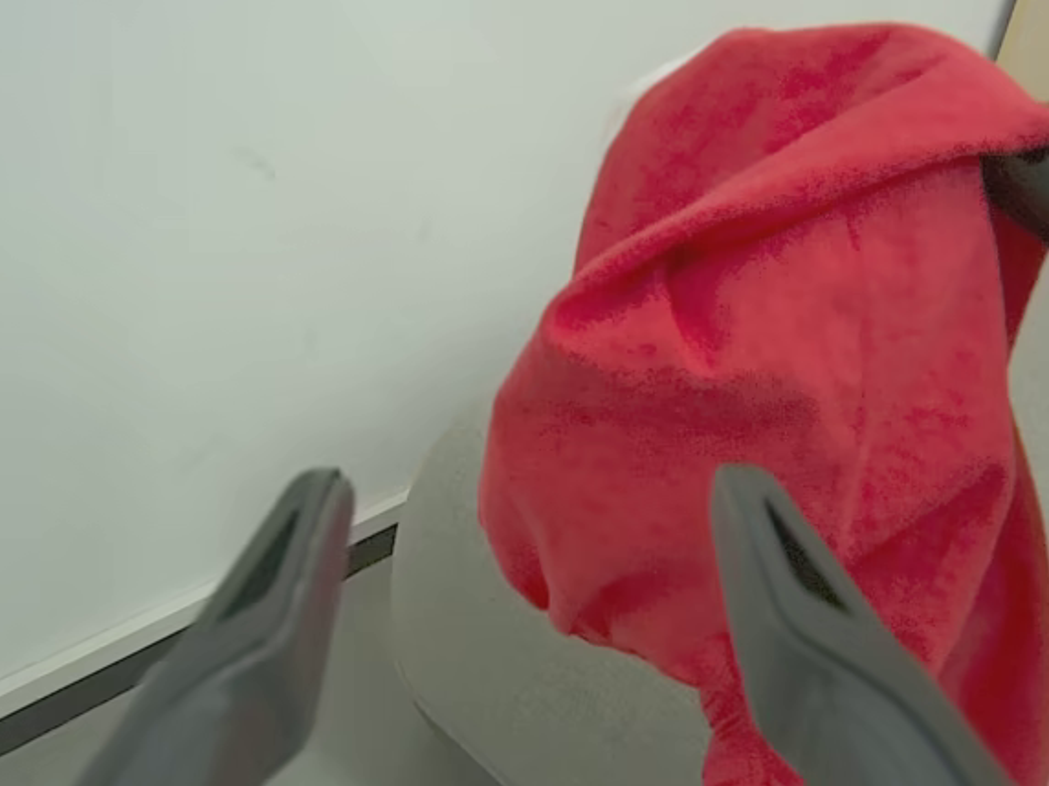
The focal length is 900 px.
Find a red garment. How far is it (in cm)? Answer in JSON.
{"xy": [782, 316], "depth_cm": 15.7}
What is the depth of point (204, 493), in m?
0.759
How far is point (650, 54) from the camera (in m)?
0.924
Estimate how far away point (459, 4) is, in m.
0.729
